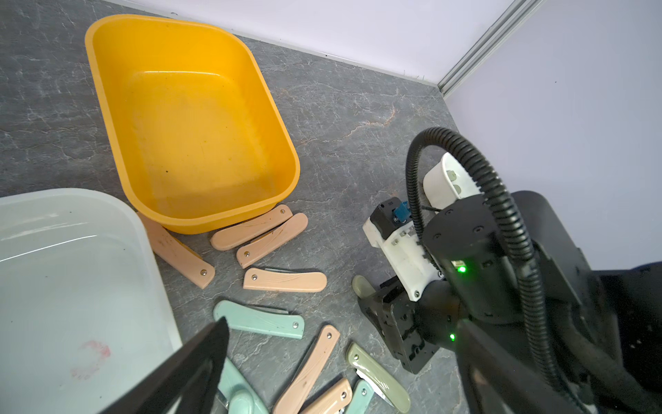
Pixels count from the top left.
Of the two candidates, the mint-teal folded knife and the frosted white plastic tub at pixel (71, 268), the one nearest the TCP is the mint-teal folded knife.
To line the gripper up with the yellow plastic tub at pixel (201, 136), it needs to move 17.5 centimetres left.
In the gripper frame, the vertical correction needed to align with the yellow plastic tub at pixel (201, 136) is 2.5 centimetres up.
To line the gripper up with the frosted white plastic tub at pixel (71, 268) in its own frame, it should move 23.6 centimetres left and 5.4 centimetres down.
